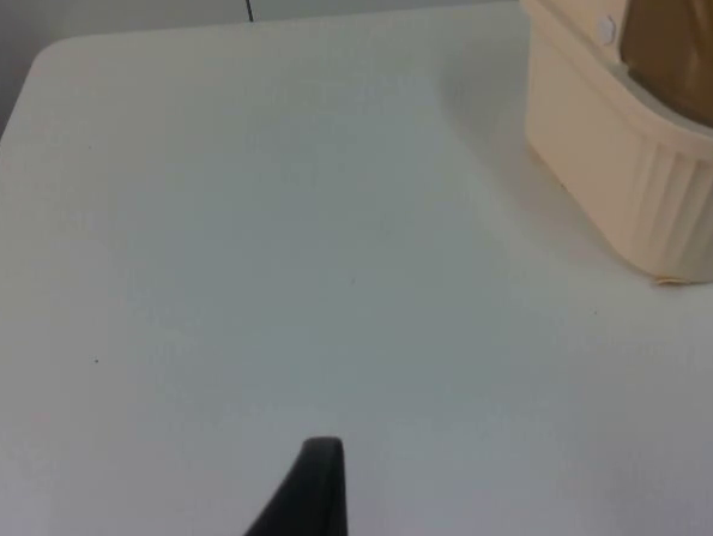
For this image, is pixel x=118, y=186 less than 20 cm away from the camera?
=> no
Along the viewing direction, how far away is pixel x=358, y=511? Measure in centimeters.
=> 39.8 cm
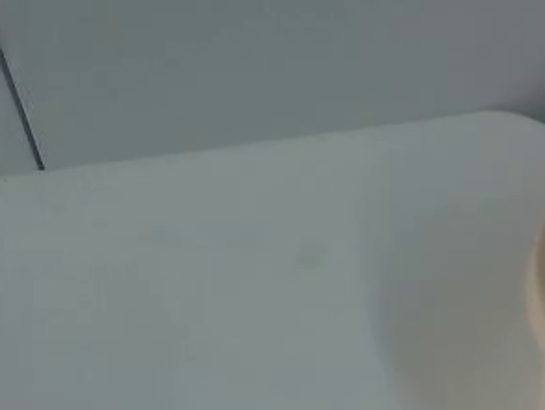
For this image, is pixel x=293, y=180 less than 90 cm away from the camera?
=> yes
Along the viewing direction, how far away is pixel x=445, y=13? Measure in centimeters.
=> 61.4 cm
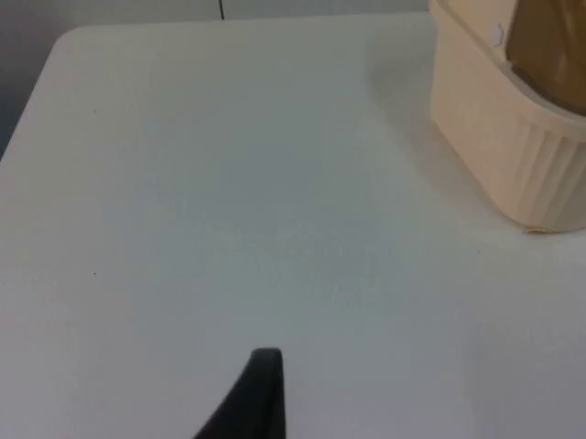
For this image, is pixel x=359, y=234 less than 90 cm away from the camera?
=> yes
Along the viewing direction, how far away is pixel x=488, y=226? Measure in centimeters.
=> 50.2 cm
